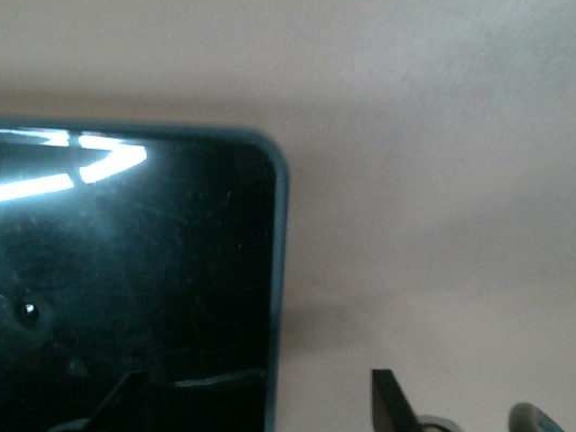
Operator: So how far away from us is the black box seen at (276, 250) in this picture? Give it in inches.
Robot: I'd say 8.7 inches.
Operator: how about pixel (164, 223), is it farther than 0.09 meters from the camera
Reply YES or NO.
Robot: YES
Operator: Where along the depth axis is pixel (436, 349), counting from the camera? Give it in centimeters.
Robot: The depth is 24.7 centimeters.
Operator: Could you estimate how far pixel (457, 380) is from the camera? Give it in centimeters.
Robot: 25.0 centimeters from the camera.
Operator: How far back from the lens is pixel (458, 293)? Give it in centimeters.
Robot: Around 23.8 centimeters.
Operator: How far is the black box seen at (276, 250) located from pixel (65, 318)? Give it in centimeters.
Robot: I'd say 12.5 centimeters.
